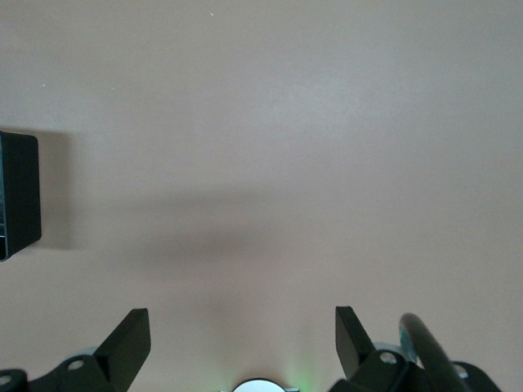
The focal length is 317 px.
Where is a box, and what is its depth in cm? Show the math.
Position in the image: (17, 192)
Edge pixels: (20, 134), (20, 250)
Apparent span = 250 - 134 = 116 px
Physical span ≈ 22.0 cm
Depth = focal length · physical span / apparent span = 317 · 22.0 / 116 = 60.1 cm
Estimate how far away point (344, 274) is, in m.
0.68
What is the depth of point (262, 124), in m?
0.62
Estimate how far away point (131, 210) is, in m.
0.66
